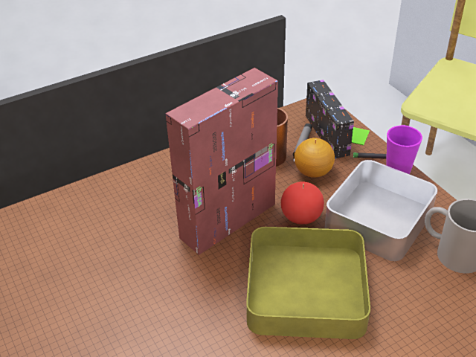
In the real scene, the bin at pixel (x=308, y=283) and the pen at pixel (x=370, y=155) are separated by 38cm, point to point.
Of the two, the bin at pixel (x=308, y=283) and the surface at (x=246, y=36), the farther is the surface at (x=246, y=36).
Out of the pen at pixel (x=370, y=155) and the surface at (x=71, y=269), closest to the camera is the surface at (x=71, y=269).
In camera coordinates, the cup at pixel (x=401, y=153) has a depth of 133cm.
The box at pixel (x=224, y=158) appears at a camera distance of 114cm.
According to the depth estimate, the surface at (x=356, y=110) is 307cm from the camera.
